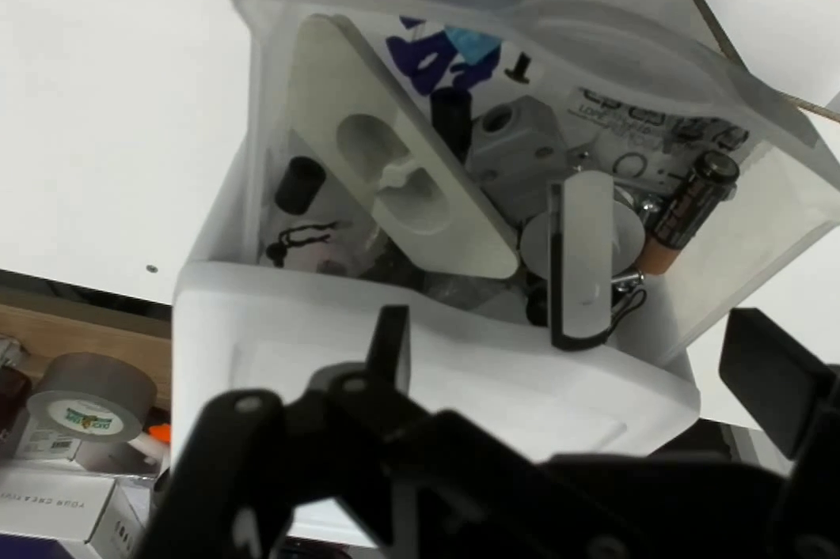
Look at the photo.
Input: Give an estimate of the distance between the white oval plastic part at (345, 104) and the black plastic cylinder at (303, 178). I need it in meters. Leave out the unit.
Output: 0.037
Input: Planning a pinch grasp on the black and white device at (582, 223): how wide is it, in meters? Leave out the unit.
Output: 0.019
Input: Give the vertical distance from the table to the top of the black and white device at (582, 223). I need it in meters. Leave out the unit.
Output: 0.164
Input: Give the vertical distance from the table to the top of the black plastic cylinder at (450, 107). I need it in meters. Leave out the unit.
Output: 0.124
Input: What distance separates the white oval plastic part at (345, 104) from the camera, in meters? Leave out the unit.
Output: 0.159
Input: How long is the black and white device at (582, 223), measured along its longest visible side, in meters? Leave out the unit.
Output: 0.054
